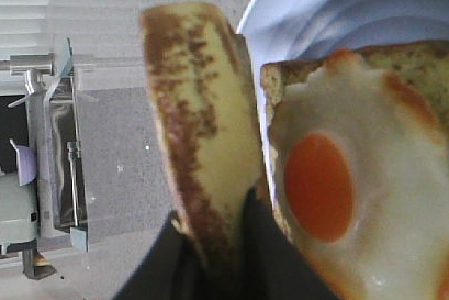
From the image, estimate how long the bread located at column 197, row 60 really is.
2.2 inches
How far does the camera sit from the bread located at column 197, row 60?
4.2 inches
